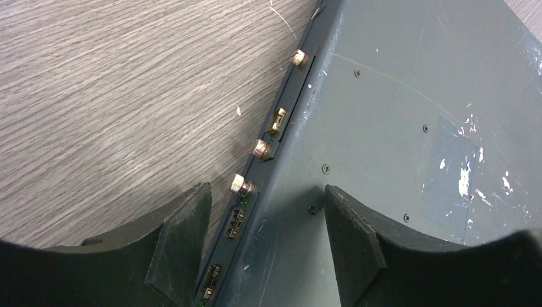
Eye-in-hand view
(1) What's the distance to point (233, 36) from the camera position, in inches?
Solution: 7.5 inches.
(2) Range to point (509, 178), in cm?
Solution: 24.0 centimeters.
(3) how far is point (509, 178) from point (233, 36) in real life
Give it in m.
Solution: 0.258 meters.
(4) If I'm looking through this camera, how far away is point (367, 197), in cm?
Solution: 16.8 centimeters.
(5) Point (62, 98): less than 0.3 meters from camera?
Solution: Yes.
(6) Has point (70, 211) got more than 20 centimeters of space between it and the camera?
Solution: No.
